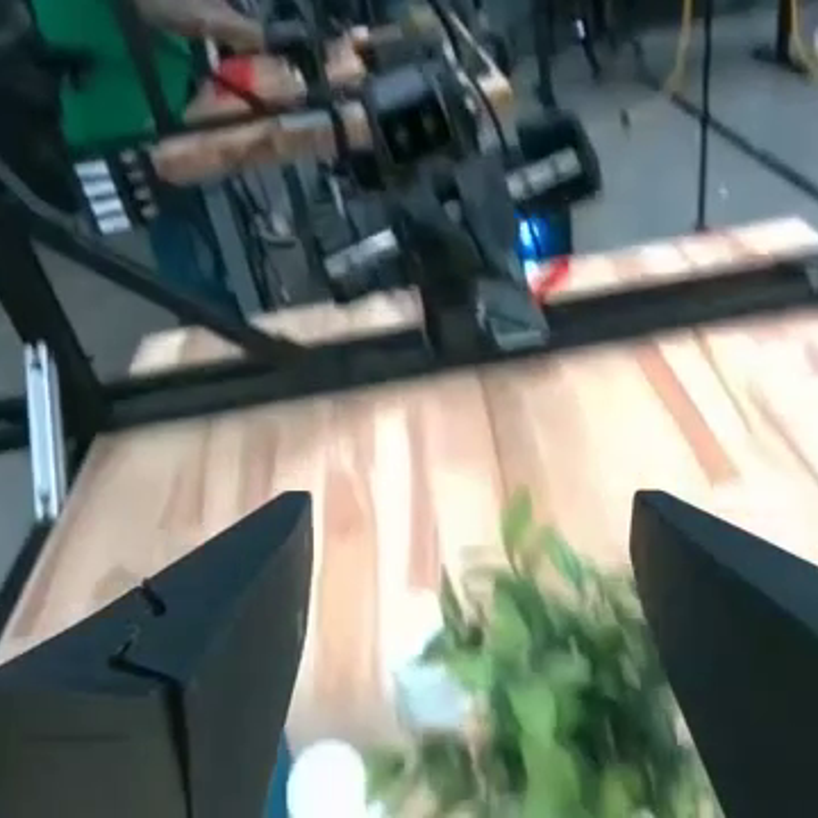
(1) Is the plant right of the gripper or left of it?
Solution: right
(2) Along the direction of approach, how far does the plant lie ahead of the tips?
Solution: 10.1 centimetres
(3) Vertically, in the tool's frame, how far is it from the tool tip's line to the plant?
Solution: down 14.3 centimetres
